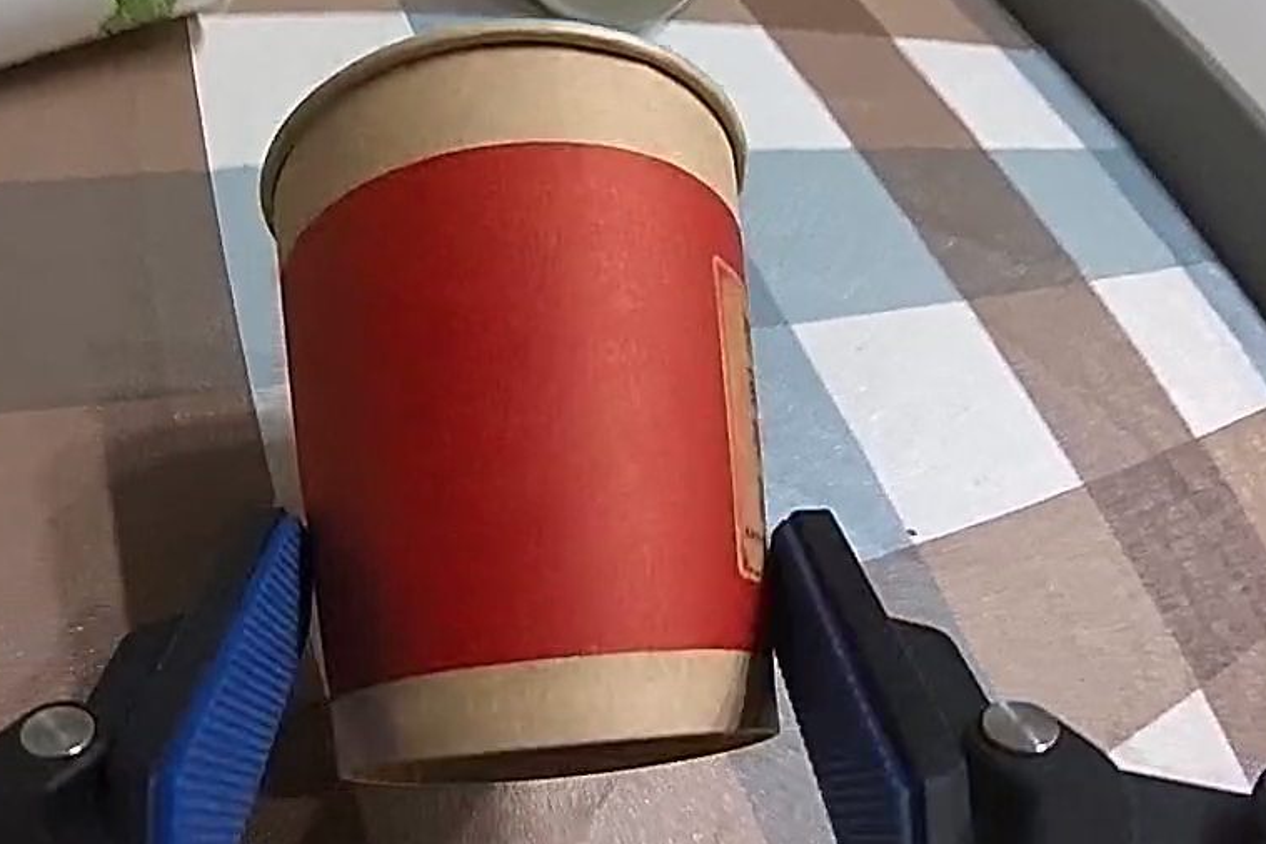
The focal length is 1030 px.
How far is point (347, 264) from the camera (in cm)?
12.1
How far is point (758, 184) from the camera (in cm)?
28.3
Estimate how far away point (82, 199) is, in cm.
21.3
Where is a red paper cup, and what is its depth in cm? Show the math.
Pixel: (504, 217)
Edges: (294, 421), (751, 379)
Size in the image = √((751 − 294)² + (421 − 379)²) = 459 px
Actual size ≈ 5.5 cm
Depth = focal length × actual size ÷ size in the image = 1030 × 5.5 ÷ 459 = 12.3 cm
